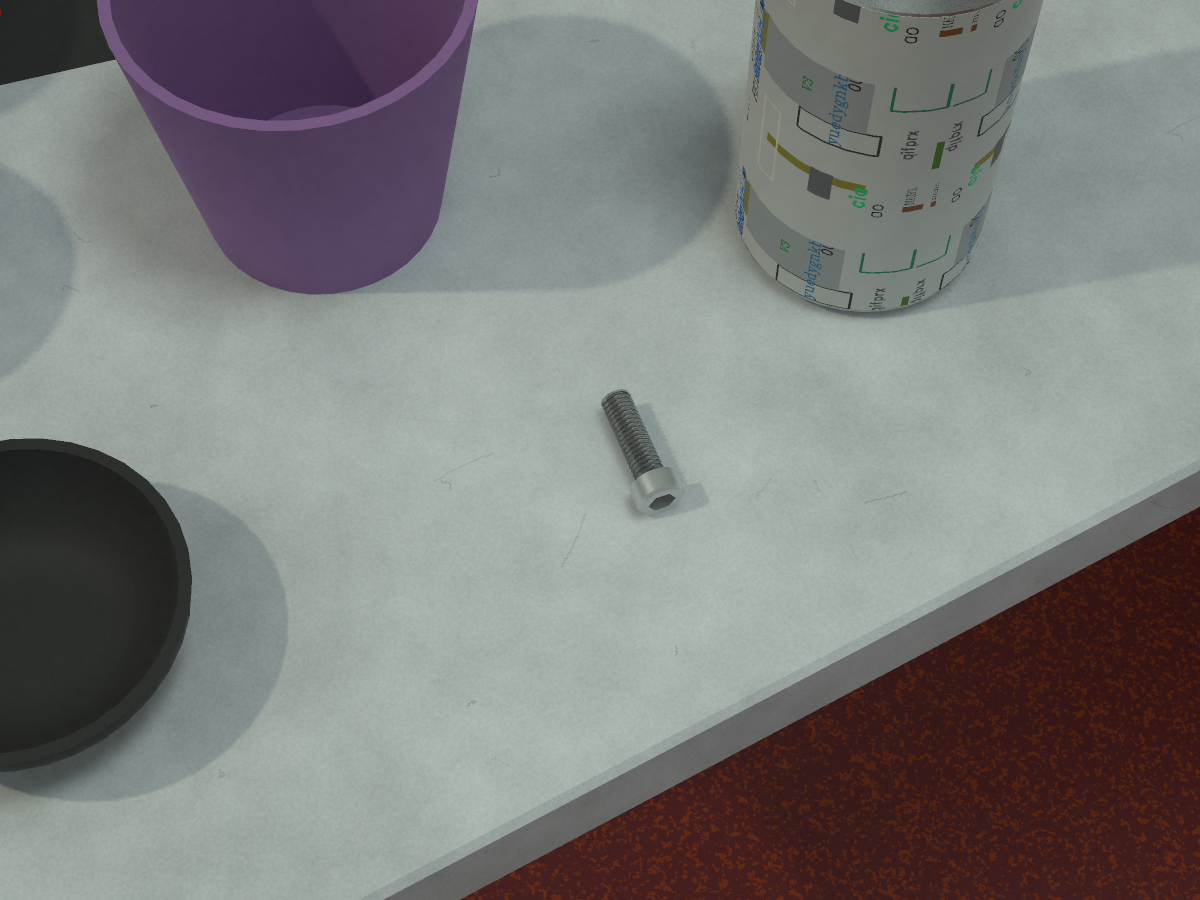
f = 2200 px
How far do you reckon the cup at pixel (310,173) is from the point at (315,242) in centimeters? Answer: around 3.6 centimeters
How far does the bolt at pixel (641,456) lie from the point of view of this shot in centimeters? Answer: around 54.2 centimeters
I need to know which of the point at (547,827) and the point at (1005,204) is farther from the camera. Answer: the point at (1005,204)
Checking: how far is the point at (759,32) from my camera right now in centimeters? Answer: around 51.6 centimeters
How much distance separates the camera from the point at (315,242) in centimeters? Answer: around 54.9 centimeters
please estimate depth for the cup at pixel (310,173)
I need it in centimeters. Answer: around 51.6 centimeters
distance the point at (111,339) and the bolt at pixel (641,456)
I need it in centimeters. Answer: around 14.3 centimeters
